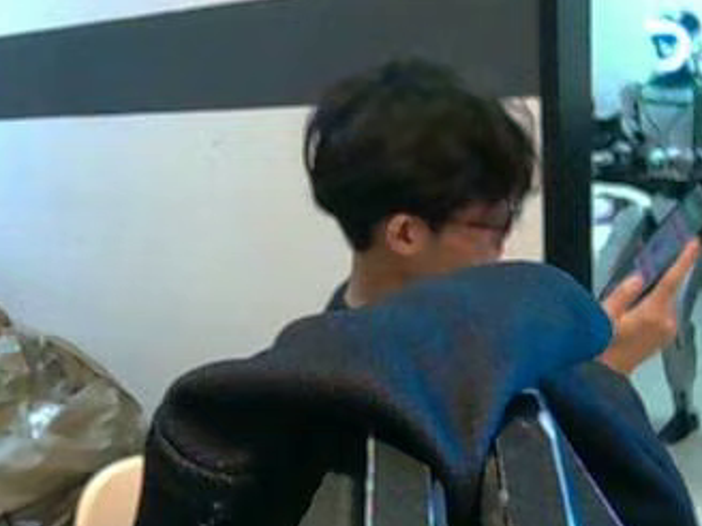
(1) Compared with the seated person @ (422, 180), is the point at (367, 484) closer to the camera? Reply YES or NO.
Solution: YES
(2) Work out how far the point at (576, 370) is from the camera's viewpoint. A rough figure will do. Don't use digits.
Solution: twelve centimetres
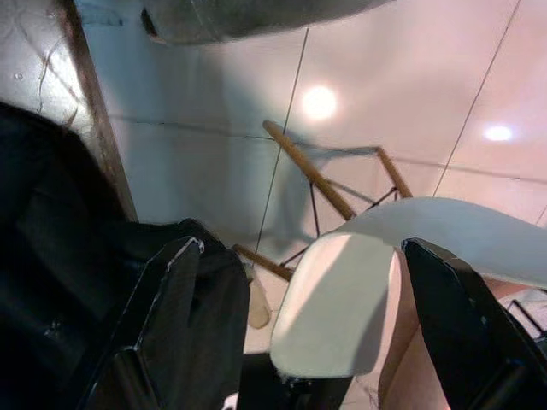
(3) Compared with the point at (191, 148), is the white chair @ (341, 299) closer to the camera? Reply YES or NO.
Solution: YES
(4) Work out how far the point at (335, 140) is from the camera's viewpoint. A rough figure will do. Don't use digits.
Solution: eighty-three centimetres
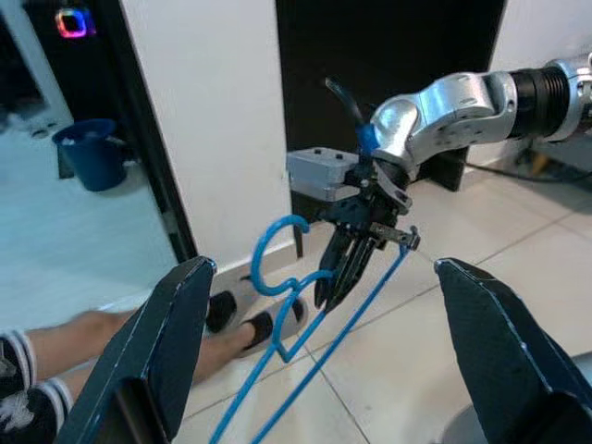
(5) Compared with the point at (344, 252), is the point at (279, 127) closer to the camera? Reply YES or NO.
Solution: NO
(6) Work out how far the point at (355, 418) is from the camera's viewpoint. A rough figure will do. Don't use digits.
Solution: eighty-one centimetres
